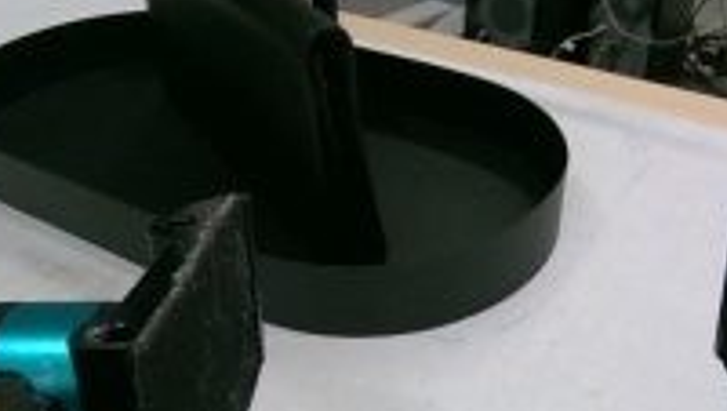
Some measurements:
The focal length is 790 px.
Give the depth of point (x=299, y=329) relative to the camera.
(A) 694 millimetres
(B) 431 millimetres
(C) 1117 millimetres
(D) 268 millimetres
D
I want to know how far point (x=161, y=347) is from the camera.
(A) 28 millimetres
(B) 80 millimetres
(C) 48 millimetres
B
Estimate the camera's range to point (x=543, y=150).
(A) 533 millimetres
(B) 332 millimetres
(C) 208 millimetres
B
I want to know how far point (x=503, y=158) is from point (x=19, y=332).
(A) 753 millimetres
(B) 467 millimetres
(C) 1213 millimetres
(D) 290 millimetres
D
how far away is point (x=528, y=180) from point (x=543, y=150)
(A) 25 millimetres
(B) 14 millimetres
B
What is the distance between the camera and point (x=528, y=180)?
(A) 339 millimetres
(B) 1810 millimetres
(C) 592 millimetres
(D) 1035 millimetres
A
